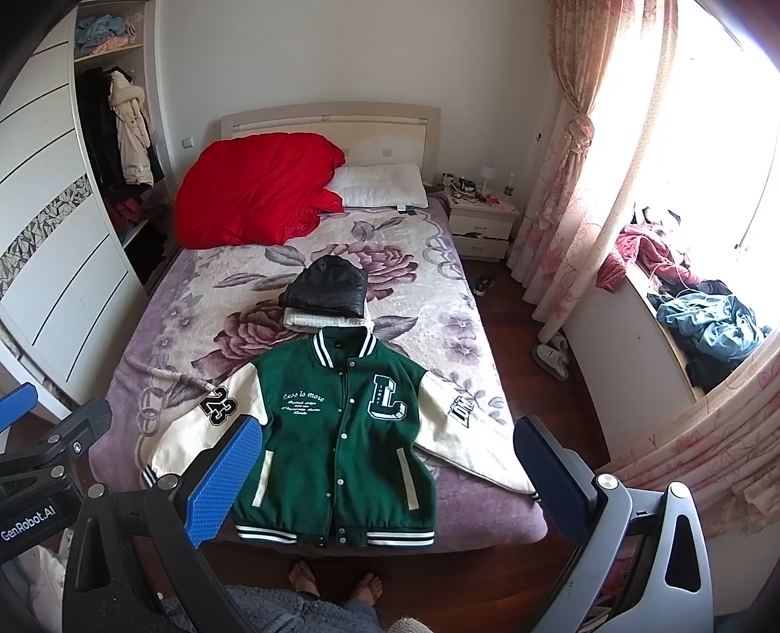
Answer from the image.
<question>Edge to edge, how wide is the black garment located at (x=331, y=287) in cm? A rough figure will do.</question>
<answer>24 cm</answer>
<question>The black garment located at (x=331, y=287) and the green jacket located at (x=342, y=407): which one is nearer to the camera?</question>
<answer>The green jacket</answer>
<question>Find the distance between the floral blanket located at (x=212, y=315) and the camera. Report lengths in cm. A rough figure will do.</question>
<answer>99 cm</answer>
